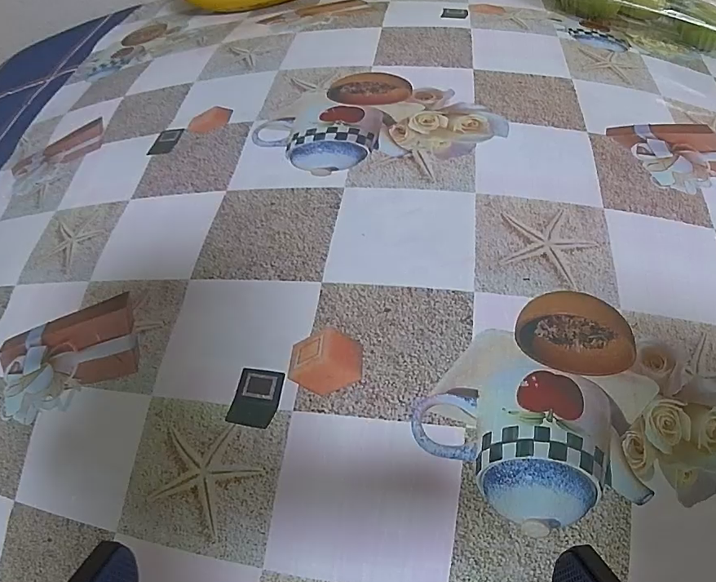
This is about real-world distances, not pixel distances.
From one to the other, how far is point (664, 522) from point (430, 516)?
3.58 inches

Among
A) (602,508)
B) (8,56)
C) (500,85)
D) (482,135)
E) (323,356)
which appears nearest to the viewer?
(602,508)

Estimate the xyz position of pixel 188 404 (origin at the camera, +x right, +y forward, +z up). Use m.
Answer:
(-0.072, 0.199, -0.046)

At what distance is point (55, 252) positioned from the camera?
271 millimetres

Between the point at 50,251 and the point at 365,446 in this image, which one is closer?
the point at 365,446

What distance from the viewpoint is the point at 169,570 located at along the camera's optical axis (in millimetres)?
159

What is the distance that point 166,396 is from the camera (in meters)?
0.203

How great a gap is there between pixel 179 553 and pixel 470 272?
16.9 centimetres

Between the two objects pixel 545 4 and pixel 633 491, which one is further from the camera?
pixel 545 4

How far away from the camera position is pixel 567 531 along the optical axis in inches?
5.92

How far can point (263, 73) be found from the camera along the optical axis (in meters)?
0.338

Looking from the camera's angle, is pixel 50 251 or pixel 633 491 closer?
pixel 633 491

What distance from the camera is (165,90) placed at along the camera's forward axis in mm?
354

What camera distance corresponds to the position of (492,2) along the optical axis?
0.379 m

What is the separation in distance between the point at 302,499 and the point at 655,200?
0.229m

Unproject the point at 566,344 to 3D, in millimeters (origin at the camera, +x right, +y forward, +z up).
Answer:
(86, 193, -19)

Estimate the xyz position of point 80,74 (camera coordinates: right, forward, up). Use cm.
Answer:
(-27.4, 42.4, 23.7)

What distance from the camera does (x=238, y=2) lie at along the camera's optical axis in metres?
0.417

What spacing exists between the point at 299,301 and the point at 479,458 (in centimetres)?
10.2

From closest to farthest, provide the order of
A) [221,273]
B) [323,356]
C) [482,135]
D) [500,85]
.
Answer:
[323,356] → [221,273] → [482,135] → [500,85]

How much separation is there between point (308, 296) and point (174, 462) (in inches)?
3.62

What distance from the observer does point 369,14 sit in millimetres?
378

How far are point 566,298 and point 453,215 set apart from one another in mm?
68
